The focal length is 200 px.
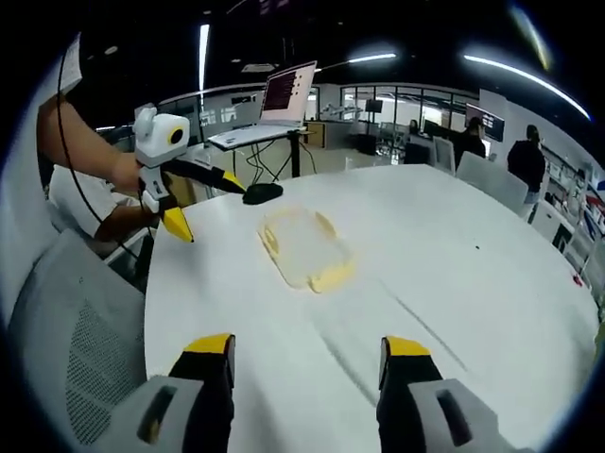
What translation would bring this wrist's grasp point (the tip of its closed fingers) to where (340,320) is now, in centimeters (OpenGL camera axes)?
(3.0, -3.4, -8.3)

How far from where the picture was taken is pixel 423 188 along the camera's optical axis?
54.7 cm

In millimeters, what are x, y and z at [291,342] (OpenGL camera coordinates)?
(-13, -106, -190)

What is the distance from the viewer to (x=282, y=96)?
1.872 ft

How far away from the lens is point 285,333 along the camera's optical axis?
0.652 ft

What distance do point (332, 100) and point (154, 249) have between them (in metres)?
5.980

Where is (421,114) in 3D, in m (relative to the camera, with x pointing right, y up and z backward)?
(2.778, 3.006, -3.397)

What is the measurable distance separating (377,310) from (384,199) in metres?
0.328

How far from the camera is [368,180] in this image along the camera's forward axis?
22.56 inches

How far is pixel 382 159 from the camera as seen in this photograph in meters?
3.605

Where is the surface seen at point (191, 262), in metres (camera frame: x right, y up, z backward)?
(-0.185, -0.036, -0.291)

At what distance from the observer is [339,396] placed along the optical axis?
14.0cm

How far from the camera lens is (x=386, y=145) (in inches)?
151.81

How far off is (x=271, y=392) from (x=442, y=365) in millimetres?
182

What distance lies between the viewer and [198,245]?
32.6cm

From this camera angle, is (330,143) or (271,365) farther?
(330,143)

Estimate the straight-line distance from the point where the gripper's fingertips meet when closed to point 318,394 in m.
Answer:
0.087

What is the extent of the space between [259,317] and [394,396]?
183 mm

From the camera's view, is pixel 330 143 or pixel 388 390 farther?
pixel 330 143

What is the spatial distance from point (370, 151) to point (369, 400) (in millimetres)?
4472

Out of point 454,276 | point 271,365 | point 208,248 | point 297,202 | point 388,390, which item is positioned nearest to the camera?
point 388,390

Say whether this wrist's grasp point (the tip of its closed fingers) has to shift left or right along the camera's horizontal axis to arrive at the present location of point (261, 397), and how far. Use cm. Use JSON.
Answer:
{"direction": "left", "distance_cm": 5.1}

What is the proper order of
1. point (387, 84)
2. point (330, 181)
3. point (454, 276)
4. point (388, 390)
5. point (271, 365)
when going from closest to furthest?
point (388, 390) → point (271, 365) → point (454, 276) → point (330, 181) → point (387, 84)

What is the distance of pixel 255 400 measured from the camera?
0.136 meters

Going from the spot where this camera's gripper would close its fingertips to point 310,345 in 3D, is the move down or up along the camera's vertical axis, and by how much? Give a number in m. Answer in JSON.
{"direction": "down", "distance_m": 0.053}

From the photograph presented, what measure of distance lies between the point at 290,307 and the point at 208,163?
9.70 inches

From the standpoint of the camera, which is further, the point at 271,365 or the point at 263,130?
the point at 263,130
